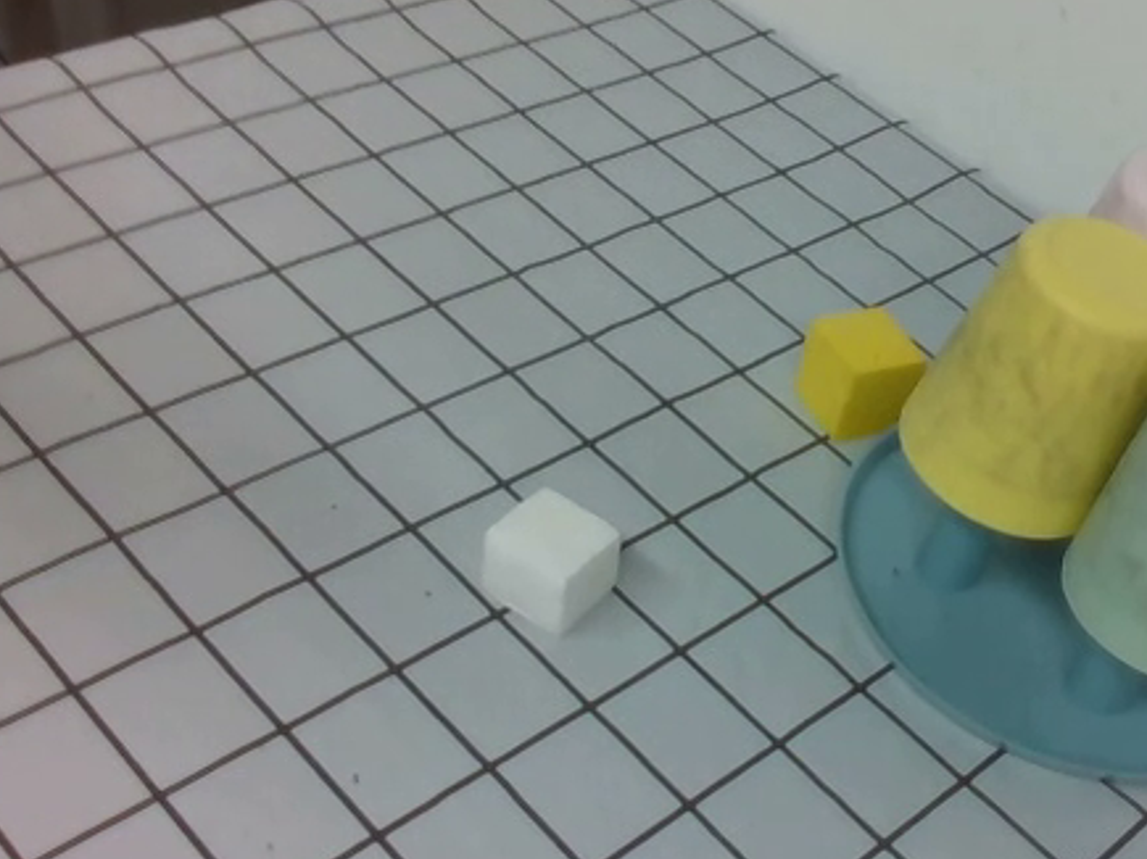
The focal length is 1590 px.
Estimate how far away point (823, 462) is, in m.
0.607
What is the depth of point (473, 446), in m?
0.577
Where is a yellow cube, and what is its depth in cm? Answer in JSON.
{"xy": [860, 370], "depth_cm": 60.2}
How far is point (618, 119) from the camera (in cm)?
74.3
